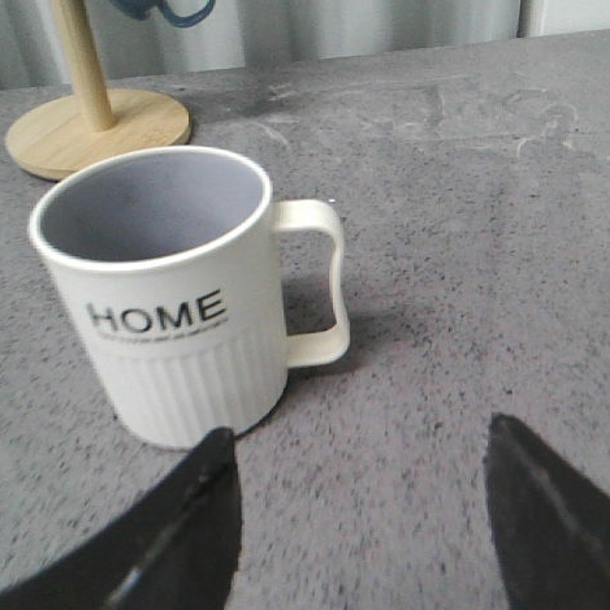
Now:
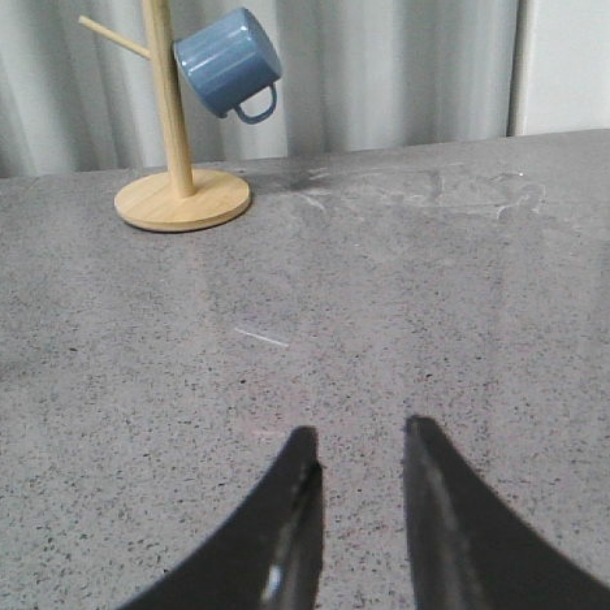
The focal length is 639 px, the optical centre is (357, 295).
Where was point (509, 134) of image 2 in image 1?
[521, 34]
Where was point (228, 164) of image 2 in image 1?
[164, 79]
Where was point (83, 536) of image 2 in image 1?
out of view
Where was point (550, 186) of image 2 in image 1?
[583, 108]
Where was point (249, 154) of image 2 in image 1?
[194, 63]
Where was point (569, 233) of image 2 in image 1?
out of view
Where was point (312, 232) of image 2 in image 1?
[273, 180]
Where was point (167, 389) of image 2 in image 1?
[50, 453]
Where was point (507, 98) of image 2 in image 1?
out of view
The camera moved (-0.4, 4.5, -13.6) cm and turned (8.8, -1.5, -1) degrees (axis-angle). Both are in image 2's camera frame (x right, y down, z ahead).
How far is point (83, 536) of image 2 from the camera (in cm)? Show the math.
In image 1: out of view, so can't triangulate
Depth ≈ 30.1 cm
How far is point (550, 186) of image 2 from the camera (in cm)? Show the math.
In image 1: (583, 108)
Lens distortion: small
Without the rotation = (583, 108) rotated by (-8.8, 1.5, 1) degrees = (597, 213)
Parallax in x = 597 - 550 = 47 px
Pixels from centre = 597 - 357 = 240 px
Depth = (focal length · move right - pixels from centre · move ahead) / parallax = (639 · (-0.4) - 240 · (-13.6)) / 47 = (-255.6 - (-3264)) / 47 = 3008.4 / 47 = 64.0 cm
